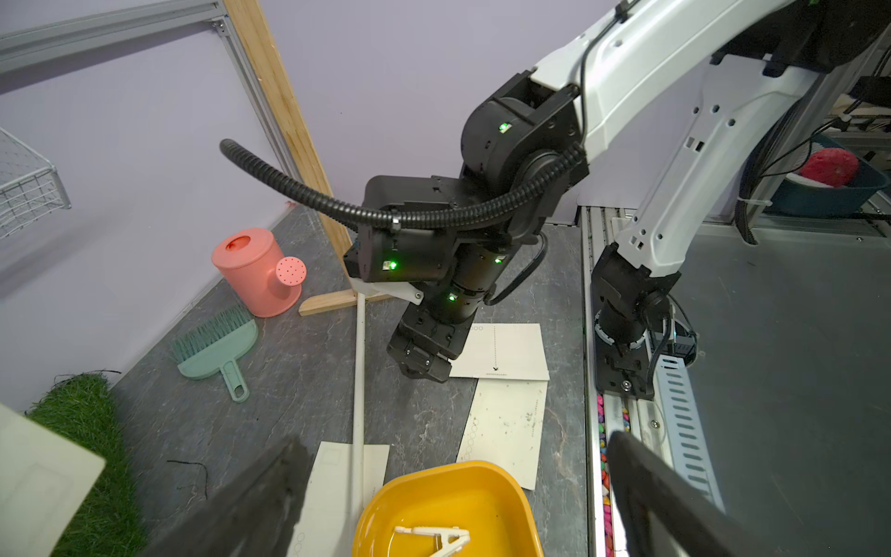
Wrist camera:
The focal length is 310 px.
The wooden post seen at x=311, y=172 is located 0.38 m from the end effector's fingertips.
